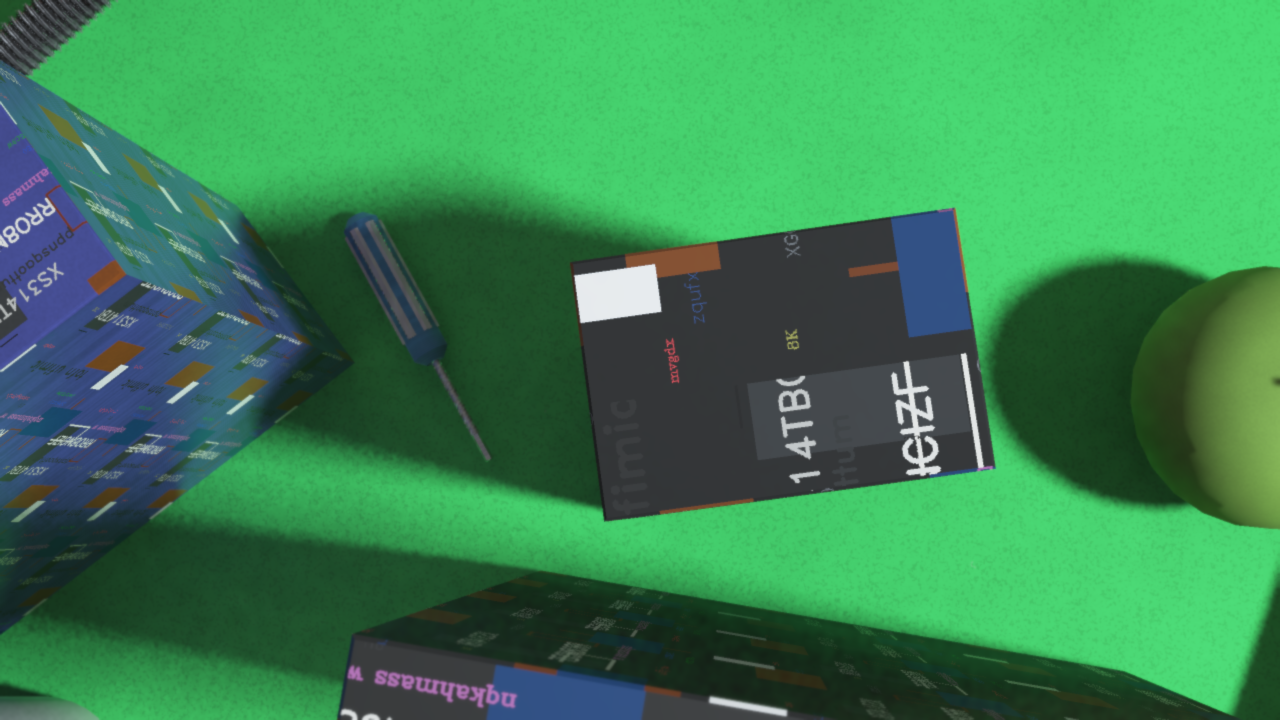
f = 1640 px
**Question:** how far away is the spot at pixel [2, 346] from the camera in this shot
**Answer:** Approximately 351 millimeters.

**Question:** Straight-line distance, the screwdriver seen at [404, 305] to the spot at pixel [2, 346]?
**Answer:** Approximately 213 millimeters.

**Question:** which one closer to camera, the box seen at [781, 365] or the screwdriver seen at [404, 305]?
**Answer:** The box.

